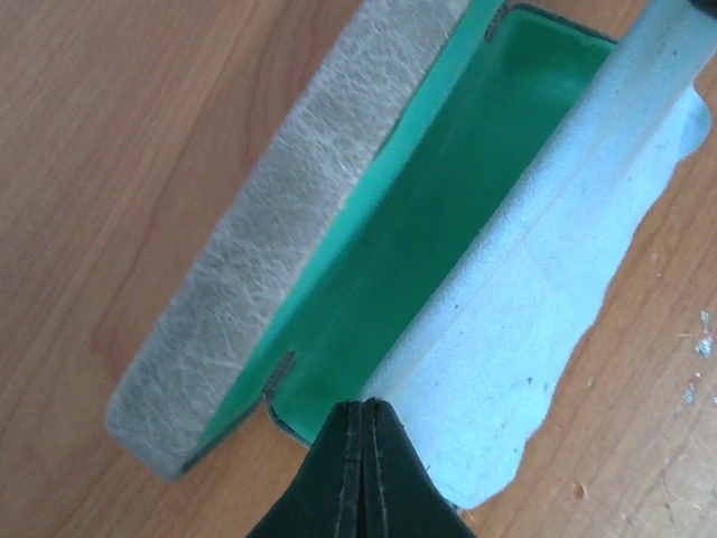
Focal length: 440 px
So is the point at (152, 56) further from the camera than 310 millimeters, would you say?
Nope
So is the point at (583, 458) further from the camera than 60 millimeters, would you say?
Yep
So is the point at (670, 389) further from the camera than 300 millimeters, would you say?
Nope
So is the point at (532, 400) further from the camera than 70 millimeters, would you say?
Yep
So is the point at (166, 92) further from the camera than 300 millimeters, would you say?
Nope
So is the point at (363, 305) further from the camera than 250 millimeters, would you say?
Nope
